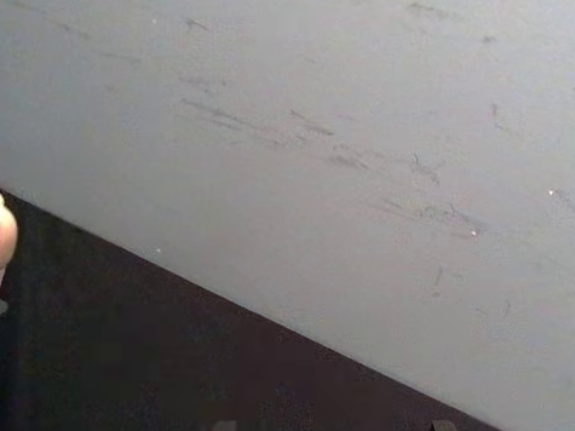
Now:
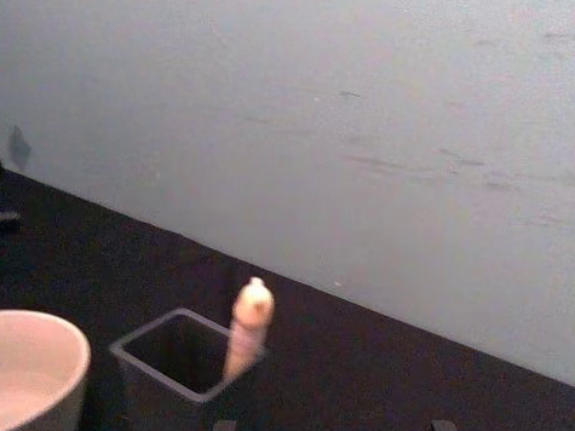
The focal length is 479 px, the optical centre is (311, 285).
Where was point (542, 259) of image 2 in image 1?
[380, 246]
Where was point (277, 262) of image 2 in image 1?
[86, 215]
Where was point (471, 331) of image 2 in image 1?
[300, 316]
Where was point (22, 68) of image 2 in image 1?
out of view
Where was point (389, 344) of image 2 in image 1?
[209, 323]
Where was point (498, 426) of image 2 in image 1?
[317, 420]
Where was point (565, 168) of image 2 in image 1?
[413, 153]
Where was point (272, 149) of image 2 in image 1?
[92, 73]
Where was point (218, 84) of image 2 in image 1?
out of view
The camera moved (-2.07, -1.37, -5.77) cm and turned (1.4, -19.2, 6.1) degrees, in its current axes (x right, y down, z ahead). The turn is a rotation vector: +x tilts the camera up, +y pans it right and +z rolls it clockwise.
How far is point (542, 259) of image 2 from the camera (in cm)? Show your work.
Same point in image 1: (380, 246)
Lens distortion: small
Corrected for the turn = (380, 246) rotated by (-1.4, 19.2, -6.1) degrees = (554, 237)
Disparity in y = 237 − 259 = -22 px
Pixels from centre = 237 − 285 = -48 px
Depth = (focal length × move down − pixels from centre × move ahead) / disparity = (479 × (-1.37) − (-48) × (-5.77)) / (-22) = (-656.23 − 276.96) / (-22) = -933.19 / (-22) = 42.4 cm
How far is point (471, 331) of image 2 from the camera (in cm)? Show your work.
Same point in image 1: (300, 316)
Lens distortion: small
Corrected for the turn = (300, 316) rotated by (-1.4, 19.2, -6.1) degrees = (470, 322)
Disparity in y = 322 − 331 = -9 px, too small to triangulate
Depth ≈ 48.6 cm
